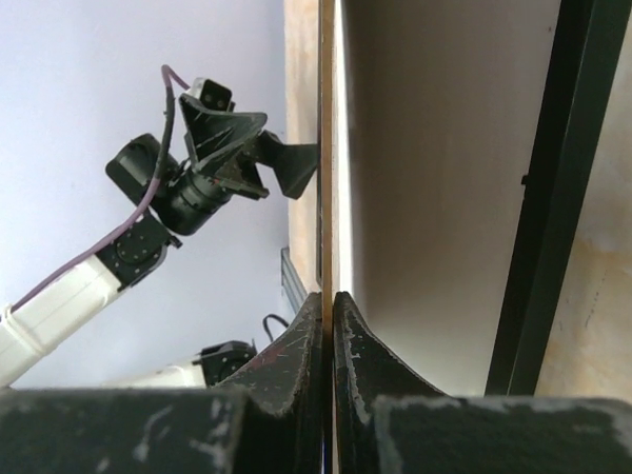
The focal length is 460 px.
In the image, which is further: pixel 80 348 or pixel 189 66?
pixel 80 348

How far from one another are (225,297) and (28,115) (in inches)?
16.48

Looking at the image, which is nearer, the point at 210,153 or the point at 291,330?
the point at 291,330

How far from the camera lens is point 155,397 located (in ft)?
0.111

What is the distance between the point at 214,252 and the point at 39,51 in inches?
15.31

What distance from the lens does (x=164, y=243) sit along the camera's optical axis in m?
0.518

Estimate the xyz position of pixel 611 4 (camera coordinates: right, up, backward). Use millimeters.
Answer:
(96, 76, -141)

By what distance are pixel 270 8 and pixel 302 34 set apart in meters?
0.180

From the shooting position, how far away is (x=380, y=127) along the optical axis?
0.335m

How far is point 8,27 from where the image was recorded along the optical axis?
63.5 cm

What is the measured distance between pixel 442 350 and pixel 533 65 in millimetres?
159

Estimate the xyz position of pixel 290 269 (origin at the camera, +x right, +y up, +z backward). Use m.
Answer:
(-0.043, -0.056, -0.799)

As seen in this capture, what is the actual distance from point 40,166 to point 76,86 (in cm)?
13.3

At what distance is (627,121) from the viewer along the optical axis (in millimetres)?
142

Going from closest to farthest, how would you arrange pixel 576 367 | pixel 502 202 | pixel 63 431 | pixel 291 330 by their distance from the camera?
pixel 63 431 → pixel 291 330 → pixel 576 367 → pixel 502 202

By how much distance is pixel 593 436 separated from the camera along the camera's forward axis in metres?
0.030

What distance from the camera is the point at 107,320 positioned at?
818 mm

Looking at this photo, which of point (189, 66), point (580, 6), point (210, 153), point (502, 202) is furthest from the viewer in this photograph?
point (189, 66)

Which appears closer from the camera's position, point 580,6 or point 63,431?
point 63,431

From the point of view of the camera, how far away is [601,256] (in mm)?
156

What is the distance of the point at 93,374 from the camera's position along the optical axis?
84.5cm

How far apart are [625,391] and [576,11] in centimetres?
13.3

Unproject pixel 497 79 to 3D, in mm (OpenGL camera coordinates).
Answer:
(80, 69, -195)
